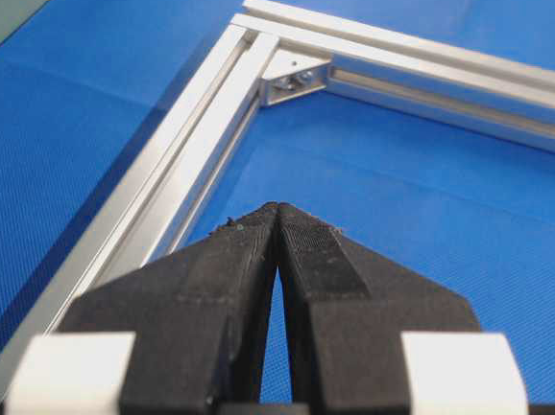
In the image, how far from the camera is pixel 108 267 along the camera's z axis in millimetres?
234

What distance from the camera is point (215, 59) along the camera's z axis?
32.0 centimetres

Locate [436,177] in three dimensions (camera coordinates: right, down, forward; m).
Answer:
(0.081, -0.015, 0.314)

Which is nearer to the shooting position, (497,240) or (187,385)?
(187,385)

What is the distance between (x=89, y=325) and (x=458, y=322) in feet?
0.142

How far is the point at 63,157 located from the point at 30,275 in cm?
7.0

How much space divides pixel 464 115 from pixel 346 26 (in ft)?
0.269

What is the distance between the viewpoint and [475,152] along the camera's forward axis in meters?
0.327

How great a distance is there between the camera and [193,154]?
268 millimetres

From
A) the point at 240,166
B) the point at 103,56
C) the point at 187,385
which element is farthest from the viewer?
the point at 103,56

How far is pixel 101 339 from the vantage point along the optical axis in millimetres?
69

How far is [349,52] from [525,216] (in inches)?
4.85

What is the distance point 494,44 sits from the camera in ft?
1.280

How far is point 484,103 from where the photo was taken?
1.068ft

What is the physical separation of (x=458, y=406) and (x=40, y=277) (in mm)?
234

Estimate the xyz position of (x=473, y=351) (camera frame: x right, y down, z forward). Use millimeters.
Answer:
(22, 16, 67)

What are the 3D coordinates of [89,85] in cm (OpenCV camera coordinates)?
(-10.6, -6.9, 34.2)

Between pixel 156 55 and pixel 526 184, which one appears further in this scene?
pixel 156 55

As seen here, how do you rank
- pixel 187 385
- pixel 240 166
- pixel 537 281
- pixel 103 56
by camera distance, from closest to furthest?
pixel 187 385 < pixel 537 281 < pixel 240 166 < pixel 103 56

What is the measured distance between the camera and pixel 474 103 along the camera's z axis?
1.073ft

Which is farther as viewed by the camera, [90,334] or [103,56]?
[103,56]

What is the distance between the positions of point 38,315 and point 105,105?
156 mm

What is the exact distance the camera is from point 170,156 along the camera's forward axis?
10.66 inches
